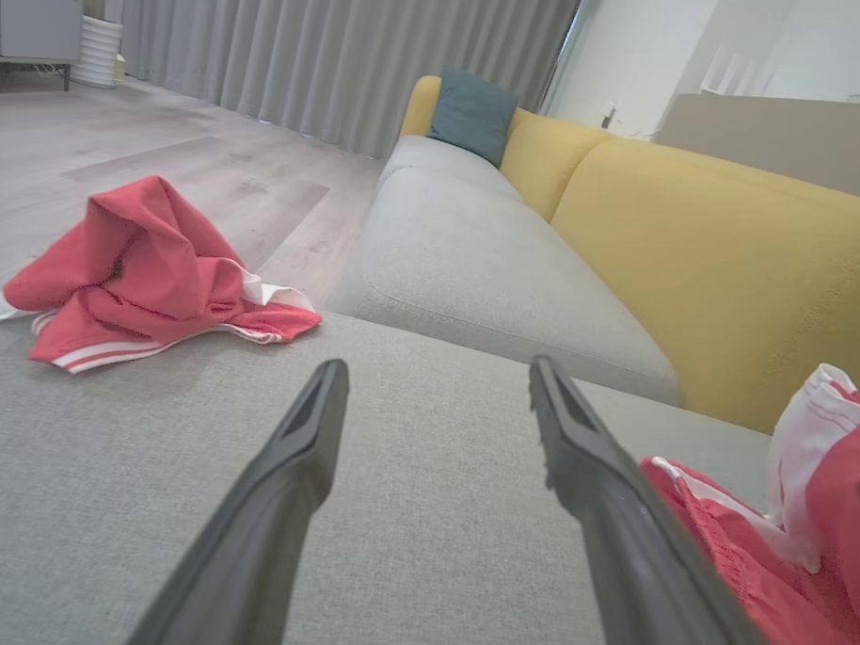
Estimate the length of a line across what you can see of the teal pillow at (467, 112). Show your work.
Physical size ≈ 42.6 cm
Edge pixels: (438, 100), (507, 130)
Size in pixels = √((507 - 438)² + (130 - 100)²) = 75 px
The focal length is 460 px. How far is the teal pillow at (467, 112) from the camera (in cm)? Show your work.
Distance = focal length × physical size / size in pixels = 460 × 42.6 / 75 = 261.3 cm
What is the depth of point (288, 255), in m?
1.459
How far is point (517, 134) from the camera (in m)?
2.525
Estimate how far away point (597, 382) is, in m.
0.690
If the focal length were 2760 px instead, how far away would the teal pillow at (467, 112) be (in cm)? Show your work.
Distance = focal length × physical size / size in pixels = 2760 × 42.6 / 75 = 1567.7 cm
